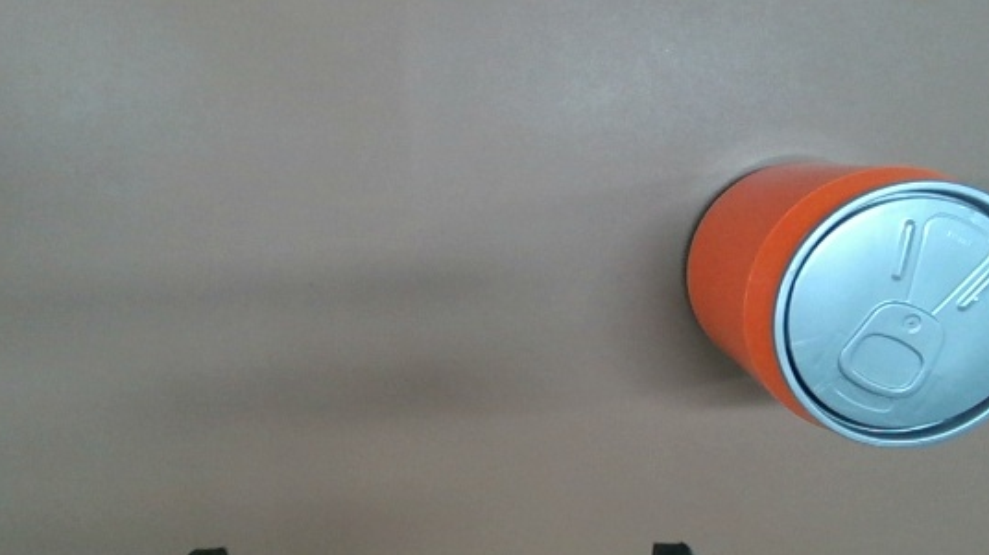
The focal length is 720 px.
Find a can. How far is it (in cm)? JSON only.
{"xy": [881, 294], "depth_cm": 42.6}
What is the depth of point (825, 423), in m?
0.443
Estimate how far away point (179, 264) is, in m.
0.654
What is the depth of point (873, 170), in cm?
44.9
